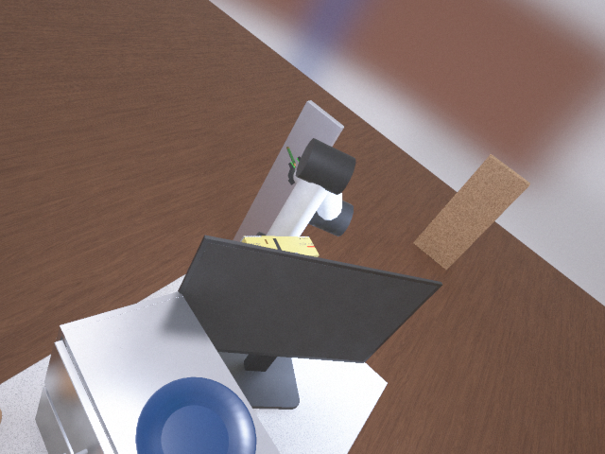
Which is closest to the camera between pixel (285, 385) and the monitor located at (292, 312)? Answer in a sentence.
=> That would be the monitor located at (292, 312).
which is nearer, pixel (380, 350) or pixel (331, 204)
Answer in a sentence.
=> That would be pixel (331, 204).
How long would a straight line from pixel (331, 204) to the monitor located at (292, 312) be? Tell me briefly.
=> Somewhere around 13.3 inches.
